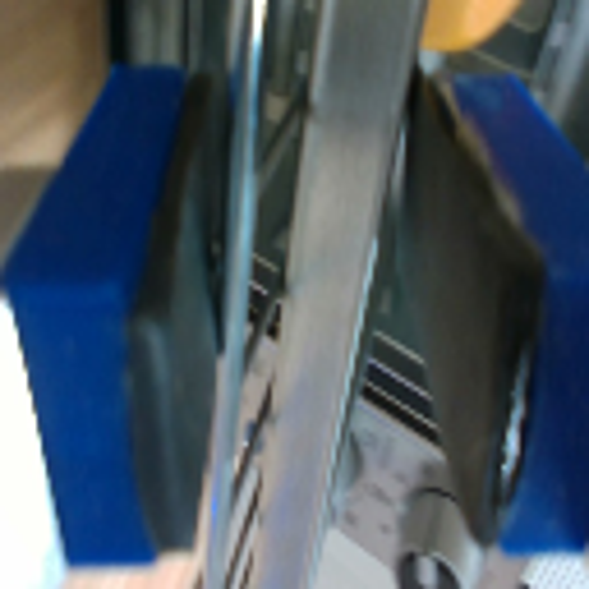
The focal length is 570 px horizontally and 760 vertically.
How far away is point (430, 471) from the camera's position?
25.8cm

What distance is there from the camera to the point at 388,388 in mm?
257

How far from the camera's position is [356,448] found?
26.7cm

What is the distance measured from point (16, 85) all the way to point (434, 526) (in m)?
0.210

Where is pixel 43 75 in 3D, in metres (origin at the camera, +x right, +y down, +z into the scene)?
(-0.090, -0.058, 0.205)

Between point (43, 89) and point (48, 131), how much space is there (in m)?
0.012

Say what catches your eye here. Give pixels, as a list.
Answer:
- oven pan (324,301)

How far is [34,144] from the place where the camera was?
0.209 metres

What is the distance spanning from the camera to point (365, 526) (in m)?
0.283

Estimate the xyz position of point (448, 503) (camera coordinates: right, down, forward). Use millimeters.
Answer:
(68, 70, 254)

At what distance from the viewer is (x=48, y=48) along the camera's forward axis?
0.667ft

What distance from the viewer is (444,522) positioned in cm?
25.0

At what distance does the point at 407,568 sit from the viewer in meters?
0.253

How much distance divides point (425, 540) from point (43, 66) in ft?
0.682
